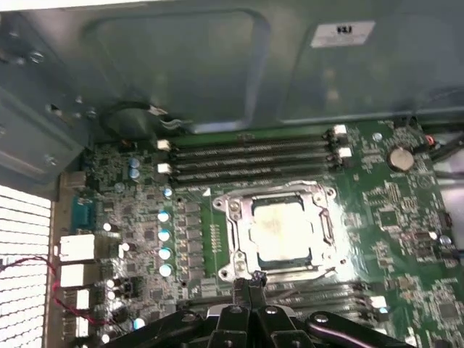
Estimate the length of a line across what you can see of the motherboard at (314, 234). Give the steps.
Physical span ≈ 30.9 cm
Edges: (66, 234), (451, 234)
Span in the image = 451 − 66 = 385 px
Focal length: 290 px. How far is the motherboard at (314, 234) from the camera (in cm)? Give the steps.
Distance = focal length × physical span / span in the image = 290 × 30.9 / 385 = 23.3 cm
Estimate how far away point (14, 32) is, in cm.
12.8
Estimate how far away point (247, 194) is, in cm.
23.9
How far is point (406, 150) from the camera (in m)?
0.249
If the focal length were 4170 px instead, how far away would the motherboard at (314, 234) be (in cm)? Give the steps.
Distance = focal length × physical span / span in the image = 4170 × 30.9 / 385 = 334.7 cm
